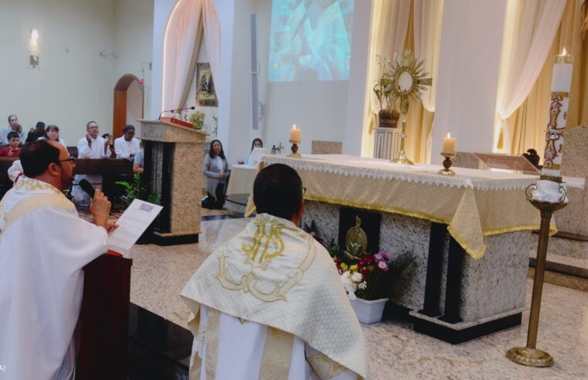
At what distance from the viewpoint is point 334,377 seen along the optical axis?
6.89ft

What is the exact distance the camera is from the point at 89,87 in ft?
58.3

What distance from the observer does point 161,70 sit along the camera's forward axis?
611 inches

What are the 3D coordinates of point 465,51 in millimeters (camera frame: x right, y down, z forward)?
(2498, -2020, 8969)

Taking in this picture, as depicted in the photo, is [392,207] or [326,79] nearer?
[392,207]

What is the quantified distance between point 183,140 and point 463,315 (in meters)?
3.87

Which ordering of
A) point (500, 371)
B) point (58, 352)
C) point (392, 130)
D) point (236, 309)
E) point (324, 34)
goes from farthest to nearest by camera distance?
point (324, 34)
point (392, 130)
point (500, 371)
point (58, 352)
point (236, 309)

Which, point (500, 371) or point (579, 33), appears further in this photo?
point (579, 33)

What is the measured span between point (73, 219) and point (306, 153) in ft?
31.3

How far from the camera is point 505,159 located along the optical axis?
6656 millimetres

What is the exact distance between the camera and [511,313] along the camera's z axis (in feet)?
15.4

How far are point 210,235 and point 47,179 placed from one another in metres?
4.87

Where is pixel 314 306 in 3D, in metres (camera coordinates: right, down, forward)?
(0.07, 0.39, 2.06)

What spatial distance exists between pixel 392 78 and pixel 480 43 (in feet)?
12.5

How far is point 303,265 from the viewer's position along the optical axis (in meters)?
2.09

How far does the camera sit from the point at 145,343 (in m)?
3.89

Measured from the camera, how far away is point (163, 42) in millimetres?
15266

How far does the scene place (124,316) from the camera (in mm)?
3186

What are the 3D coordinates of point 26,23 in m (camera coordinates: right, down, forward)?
(-7.09, -4.42, 16.33)

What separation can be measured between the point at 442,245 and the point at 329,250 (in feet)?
3.19

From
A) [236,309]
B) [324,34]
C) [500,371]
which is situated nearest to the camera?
[236,309]

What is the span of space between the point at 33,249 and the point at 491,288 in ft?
10.3

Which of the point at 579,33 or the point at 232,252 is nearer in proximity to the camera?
the point at 232,252
